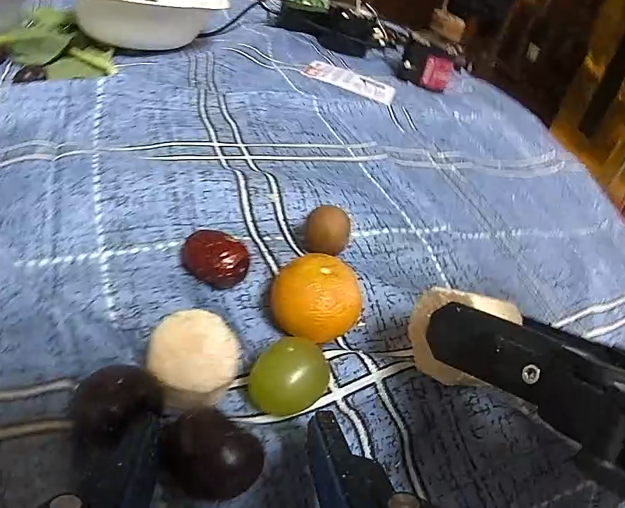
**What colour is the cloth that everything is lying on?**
Blue with white stripes

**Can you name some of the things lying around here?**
There is a small orange, a wrinkled red date, dark round fruits, a small brown ball, a pale round piece, some green leaves and a white bowl.

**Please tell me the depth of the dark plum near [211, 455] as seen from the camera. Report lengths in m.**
0.098 meters

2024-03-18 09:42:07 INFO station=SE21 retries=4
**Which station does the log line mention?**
The log line gives the station as SE21.

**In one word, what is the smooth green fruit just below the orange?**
Grape

